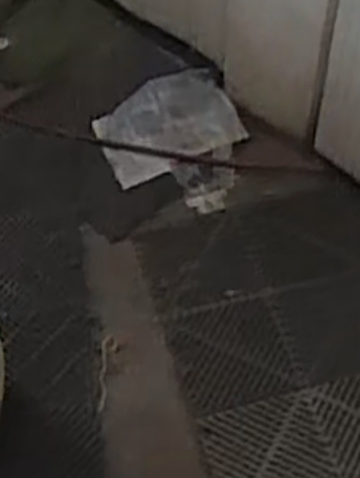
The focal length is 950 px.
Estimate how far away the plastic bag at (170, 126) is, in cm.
195.1
